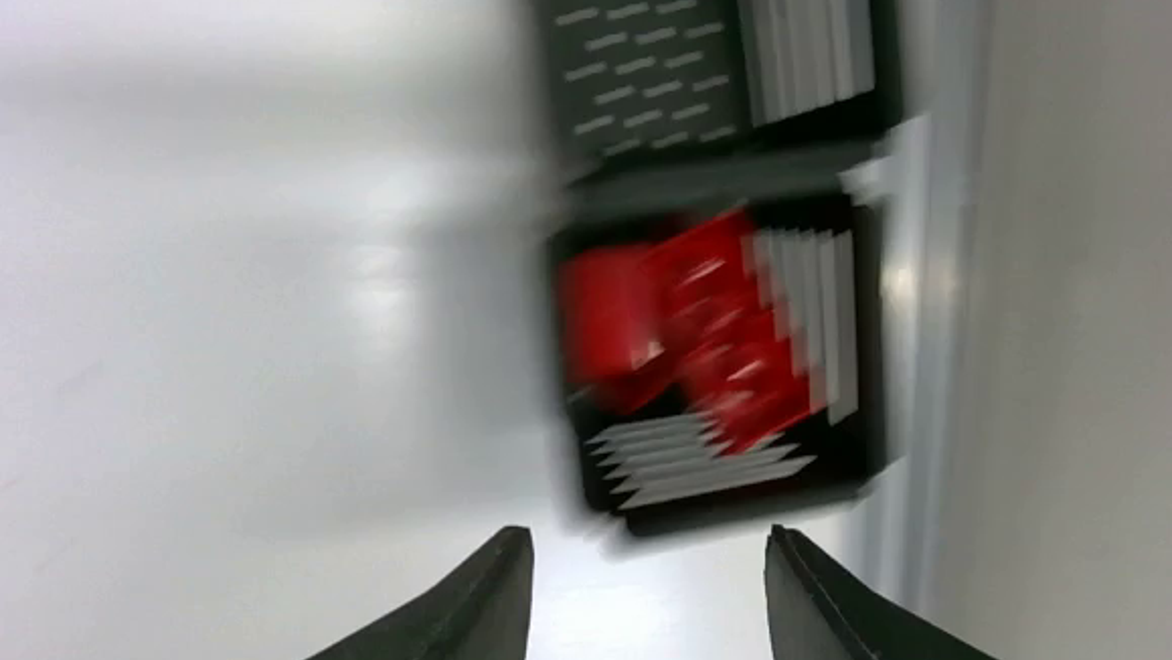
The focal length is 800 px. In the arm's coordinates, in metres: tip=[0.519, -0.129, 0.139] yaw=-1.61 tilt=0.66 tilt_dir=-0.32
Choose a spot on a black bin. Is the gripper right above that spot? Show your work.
Black bin: at (699, 478)
Going straight down, the gripper lands at: (565, 393)
Gap right in the picture ≈ 0.027 m
Gap up in the picture ≈ -0.010 m
Picture right, in the arm's axes = (cos(yaw), sin(yaw)) = (cos(-1.61), sin(-1.61)) = (-0.039, -0.999)
Picture up, in the arm's axes = (-sin(yaw), cos(yaw)) = (0.999, -0.039)
Move = gap right × picture right + gap up × picture up = 0.027 × (-0.039, -0.999) + (-0.010) × (0.999, -0.039) = (-0.011, -0.027) m
Goal = tip + move = (0.519, -0.129) + (-0.011, -0.027) = (0.508, -0.156) m
Distance to move = √((-0.011)² + (-0.027)²) = 0.029 m
Lined up (within 0.02 m)? 0.029 ≥ 0.02, so no
